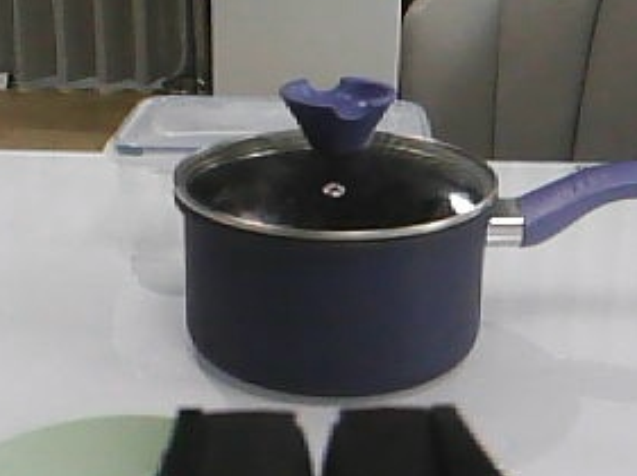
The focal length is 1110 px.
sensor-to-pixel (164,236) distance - 76.1 centimeters
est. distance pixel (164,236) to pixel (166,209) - 5.6 centimeters
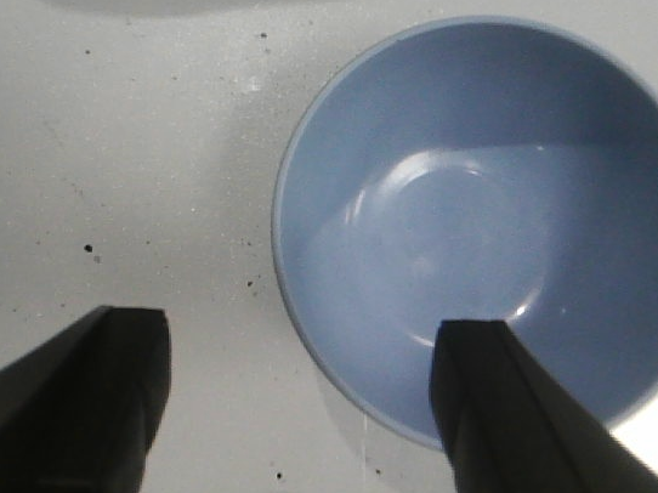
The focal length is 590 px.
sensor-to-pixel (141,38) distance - 24.8 centimeters
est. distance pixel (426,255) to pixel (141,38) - 15.1 centimeters
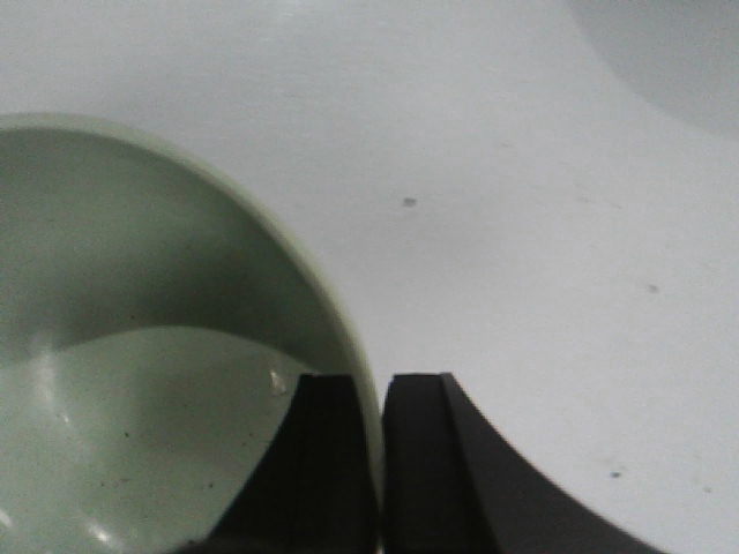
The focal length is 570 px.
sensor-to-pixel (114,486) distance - 16.6 centimeters
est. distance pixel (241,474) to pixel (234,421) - 1.5 centimeters
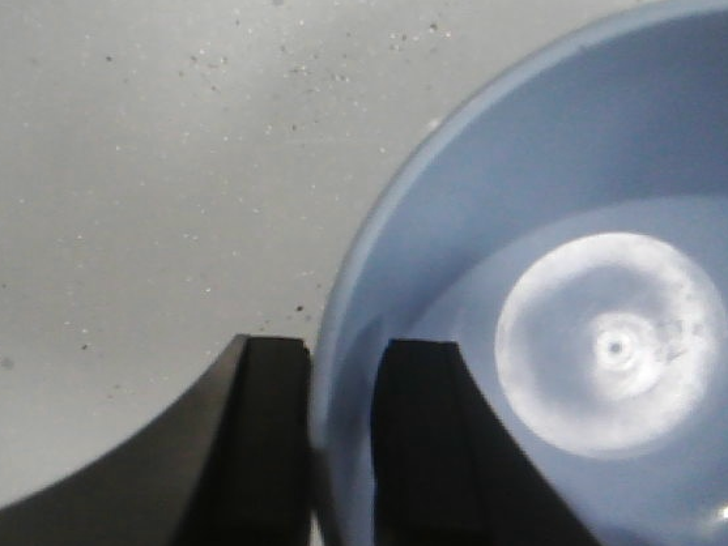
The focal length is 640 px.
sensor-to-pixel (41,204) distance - 15.2 centimeters
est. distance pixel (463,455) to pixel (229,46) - 10.8 centimeters
